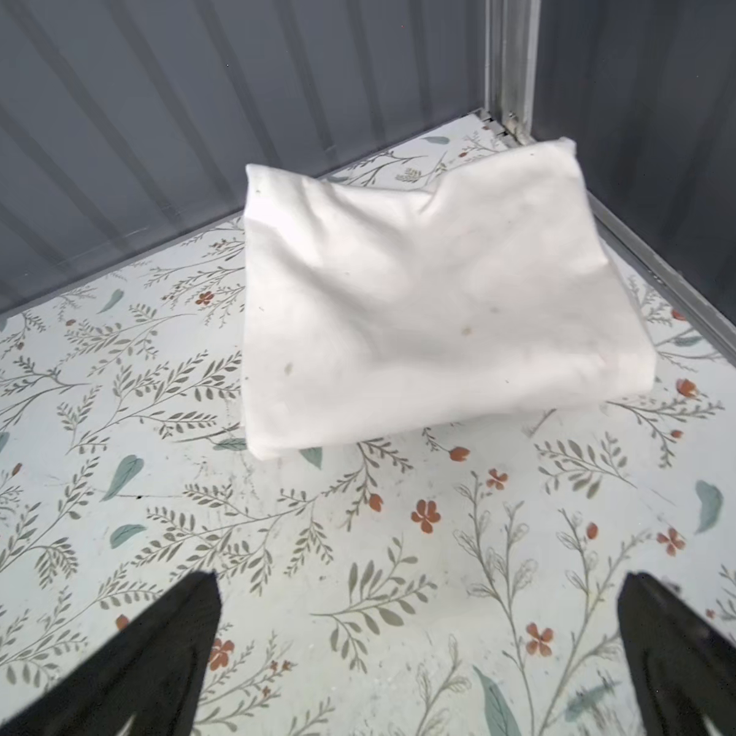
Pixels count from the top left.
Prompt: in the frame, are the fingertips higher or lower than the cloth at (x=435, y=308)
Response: lower

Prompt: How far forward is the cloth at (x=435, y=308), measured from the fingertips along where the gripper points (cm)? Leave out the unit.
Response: 20.8

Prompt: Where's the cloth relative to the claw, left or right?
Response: right

